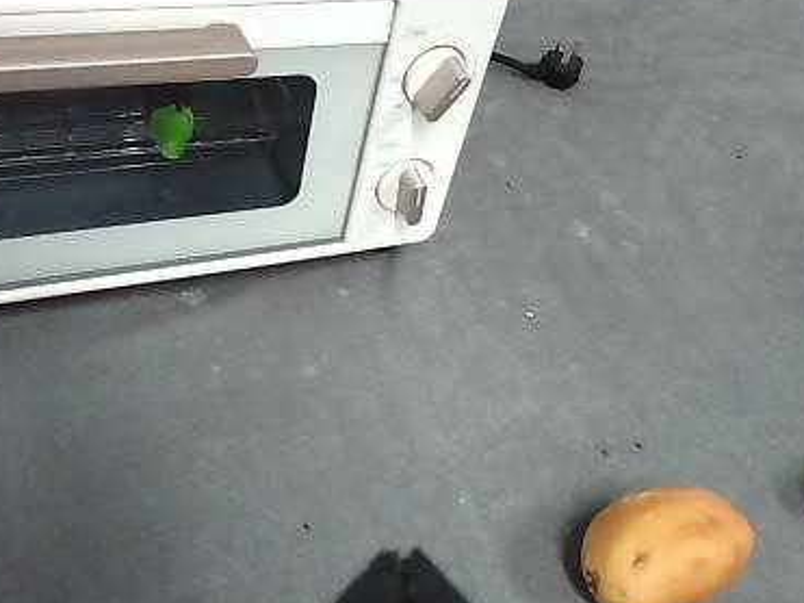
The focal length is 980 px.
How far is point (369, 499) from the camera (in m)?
0.532
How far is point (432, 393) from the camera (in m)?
0.588
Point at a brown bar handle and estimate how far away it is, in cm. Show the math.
Pixel: (206, 53)
Edges: (89, 33), (91, 85)
Span in pixels = √((91 - 89)² + (85 - 33)²) = 52 px
Physical span ≈ 2.3 cm
Depth = focal length · physical span / span in pixels = 980 · 2.3 / 52 = 43.3 cm
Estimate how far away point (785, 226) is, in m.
0.771
